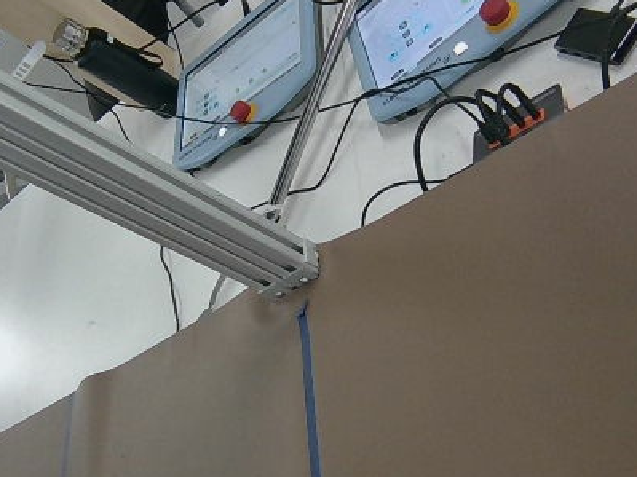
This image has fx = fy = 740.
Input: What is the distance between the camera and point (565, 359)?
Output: About 48.7 centimetres.
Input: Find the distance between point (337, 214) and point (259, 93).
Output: About 26.5 centimetres.
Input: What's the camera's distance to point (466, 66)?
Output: About 76.3 centimetres.
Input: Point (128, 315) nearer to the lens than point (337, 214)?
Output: No.
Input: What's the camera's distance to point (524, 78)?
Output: About 74.0 centimetres.
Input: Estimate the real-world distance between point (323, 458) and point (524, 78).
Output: About 41.5 centimetres.
